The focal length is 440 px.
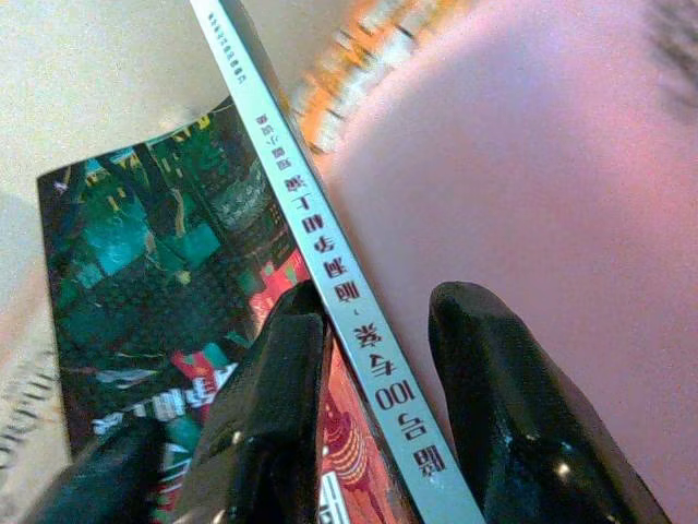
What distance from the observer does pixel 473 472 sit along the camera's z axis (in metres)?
0.067

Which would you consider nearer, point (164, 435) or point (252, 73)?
point (252, 73)

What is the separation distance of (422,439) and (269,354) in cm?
2.8

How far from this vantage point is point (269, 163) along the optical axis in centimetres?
8.1

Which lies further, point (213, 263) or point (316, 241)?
point (213, 263)

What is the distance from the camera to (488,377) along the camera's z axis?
66mm

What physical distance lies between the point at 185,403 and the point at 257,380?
9.4cm

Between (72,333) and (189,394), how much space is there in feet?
0.169

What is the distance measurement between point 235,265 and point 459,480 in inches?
4.26

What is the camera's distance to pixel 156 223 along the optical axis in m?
0.165

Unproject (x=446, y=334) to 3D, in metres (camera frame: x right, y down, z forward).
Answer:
(0.018, 0.014, 0.081)

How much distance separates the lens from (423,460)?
0.228 feet

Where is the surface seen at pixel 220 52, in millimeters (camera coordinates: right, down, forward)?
(-26, -41, 89)

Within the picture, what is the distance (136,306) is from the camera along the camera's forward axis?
0.157 m

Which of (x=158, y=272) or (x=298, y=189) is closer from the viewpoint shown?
(x=298, y=189)

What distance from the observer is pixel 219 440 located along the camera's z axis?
6.2cm

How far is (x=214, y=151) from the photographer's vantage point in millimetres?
167

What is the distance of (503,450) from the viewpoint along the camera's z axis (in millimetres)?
61

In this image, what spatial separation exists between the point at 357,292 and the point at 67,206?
0.476 ft

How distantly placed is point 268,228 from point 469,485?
0.108m

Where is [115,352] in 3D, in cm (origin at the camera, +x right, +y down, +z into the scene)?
(-8.2, 3.3, 15.4)
